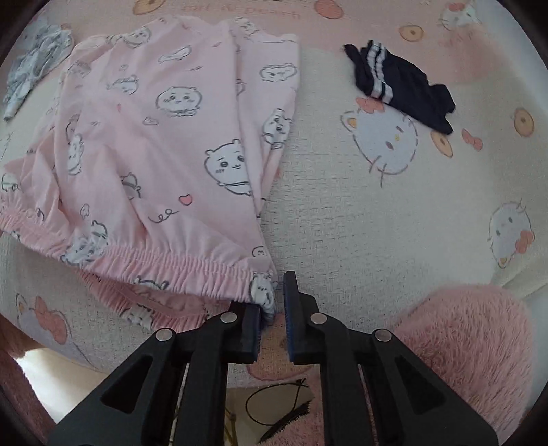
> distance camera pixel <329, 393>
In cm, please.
4.2 centimetres.
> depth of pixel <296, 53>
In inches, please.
8.2 inches.
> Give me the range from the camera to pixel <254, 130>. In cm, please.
15.9 centimetres.
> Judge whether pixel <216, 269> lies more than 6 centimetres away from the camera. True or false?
True.
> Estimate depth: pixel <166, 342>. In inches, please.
2.4 inches.
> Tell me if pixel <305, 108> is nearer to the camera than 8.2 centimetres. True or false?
False.
